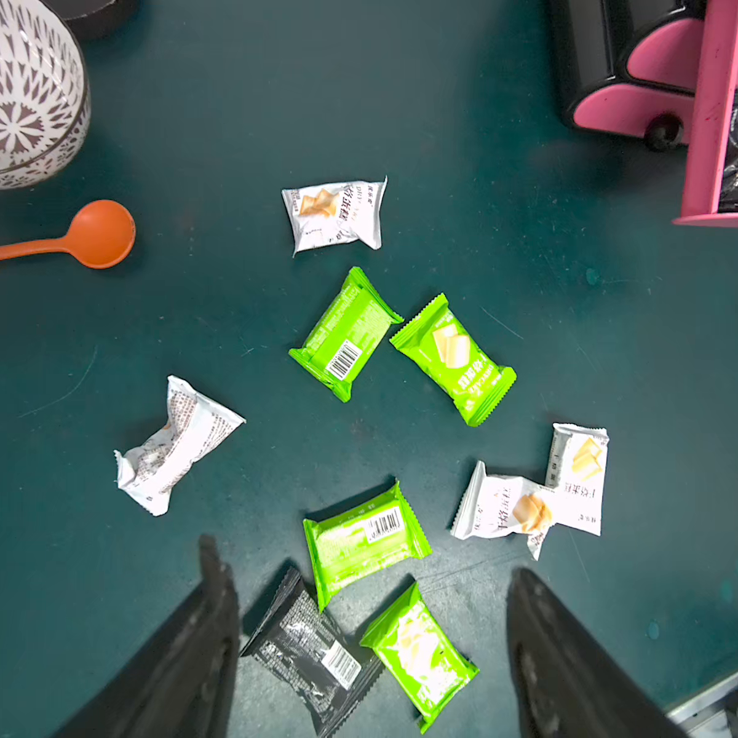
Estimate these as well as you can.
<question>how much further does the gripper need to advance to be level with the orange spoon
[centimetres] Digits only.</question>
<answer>20.5</answer>
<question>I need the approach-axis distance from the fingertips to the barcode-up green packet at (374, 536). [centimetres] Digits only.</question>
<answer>13.4</answer>
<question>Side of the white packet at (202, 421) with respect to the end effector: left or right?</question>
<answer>left</answer>
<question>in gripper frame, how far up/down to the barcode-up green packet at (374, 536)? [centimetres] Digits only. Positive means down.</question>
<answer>13.7</answer>
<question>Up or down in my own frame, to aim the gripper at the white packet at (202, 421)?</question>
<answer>down</answer>
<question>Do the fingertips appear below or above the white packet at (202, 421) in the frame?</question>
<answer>below</answer>
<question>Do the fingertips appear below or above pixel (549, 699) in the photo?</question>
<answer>above</answer>
